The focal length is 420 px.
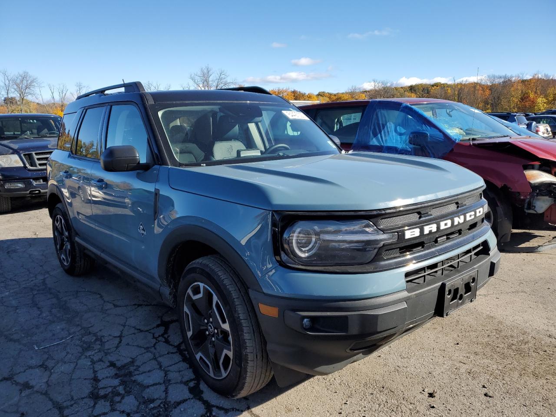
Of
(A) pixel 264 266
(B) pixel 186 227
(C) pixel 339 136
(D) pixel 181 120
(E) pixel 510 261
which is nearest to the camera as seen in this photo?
(A) pixel 264 266

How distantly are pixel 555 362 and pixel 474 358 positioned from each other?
0.50 meters

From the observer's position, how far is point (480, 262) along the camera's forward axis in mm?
2445

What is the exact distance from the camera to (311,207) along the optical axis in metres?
1.97

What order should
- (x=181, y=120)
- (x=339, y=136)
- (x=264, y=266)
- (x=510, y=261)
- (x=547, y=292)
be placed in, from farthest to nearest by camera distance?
1. (x=339, y=136)
2. (x=510, y=261)
3. (x=547, y=292)
4. (x=181, y=120)
5. (x=264, y=266)

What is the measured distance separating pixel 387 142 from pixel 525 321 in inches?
113

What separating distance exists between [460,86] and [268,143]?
11405mm

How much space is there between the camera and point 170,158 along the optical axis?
9.16ft

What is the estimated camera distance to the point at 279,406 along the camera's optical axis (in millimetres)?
2416

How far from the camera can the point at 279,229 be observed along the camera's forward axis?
199 cm

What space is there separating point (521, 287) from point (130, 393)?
3.54 meters

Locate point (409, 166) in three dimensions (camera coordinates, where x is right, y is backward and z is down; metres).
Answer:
(0.87, -2.74, -0.28)

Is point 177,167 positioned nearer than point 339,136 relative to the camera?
Yes

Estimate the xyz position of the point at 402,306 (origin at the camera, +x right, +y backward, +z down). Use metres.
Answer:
(0.58, -1.95, 0.46)

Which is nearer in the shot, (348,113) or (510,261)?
(510,261)

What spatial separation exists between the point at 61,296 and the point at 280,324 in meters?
3.07

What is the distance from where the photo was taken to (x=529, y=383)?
8.27 feet

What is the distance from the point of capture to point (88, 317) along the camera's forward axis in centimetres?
365

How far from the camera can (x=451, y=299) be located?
2.20 metres

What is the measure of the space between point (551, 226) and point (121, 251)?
462 cm

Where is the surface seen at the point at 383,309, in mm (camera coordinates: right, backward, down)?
(484, -1902, 464)

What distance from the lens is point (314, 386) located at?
8.47 ft
